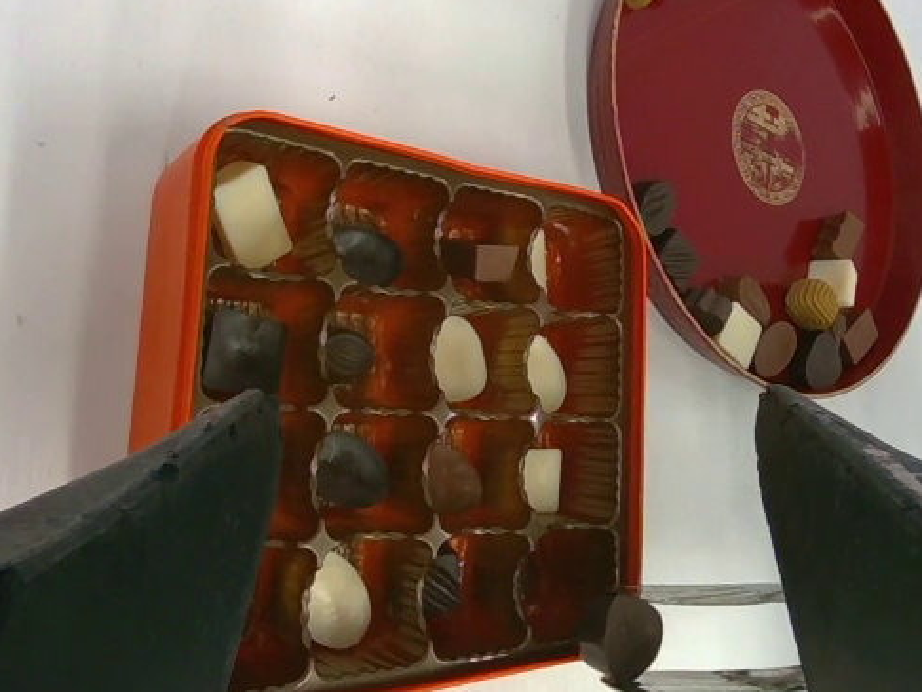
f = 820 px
In gripper-forward terms, how far away is the red plate near (767, 44) from the tips in cm? Number only.
36
Need the left-right offset of the red plate near (767, 44) wrt the fingertips. Answer in cm.
right: 15
Tell me the gap between the fingertips and the orange box near (538, 561). Answer in cm. Number only.
19
